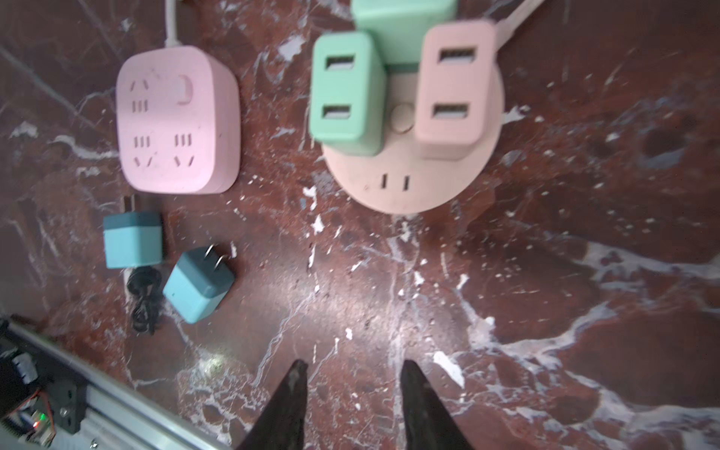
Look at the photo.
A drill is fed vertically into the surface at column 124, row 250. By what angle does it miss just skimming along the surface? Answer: Around 86°
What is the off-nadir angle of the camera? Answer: Around 16°
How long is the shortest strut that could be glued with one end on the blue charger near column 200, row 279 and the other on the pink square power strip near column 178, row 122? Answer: Around 4.4 cm
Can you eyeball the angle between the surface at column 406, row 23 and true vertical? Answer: Around 4°
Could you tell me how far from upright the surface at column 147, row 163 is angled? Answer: Around 89°
